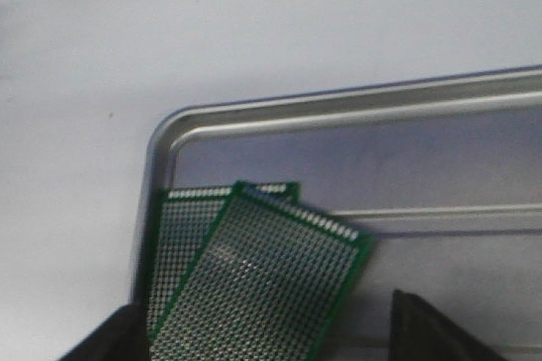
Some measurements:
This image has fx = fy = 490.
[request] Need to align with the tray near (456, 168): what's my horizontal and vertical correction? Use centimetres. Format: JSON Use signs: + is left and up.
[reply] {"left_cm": -6.6, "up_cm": 2.1}
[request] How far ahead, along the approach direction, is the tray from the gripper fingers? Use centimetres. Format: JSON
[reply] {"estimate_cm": 7.0}
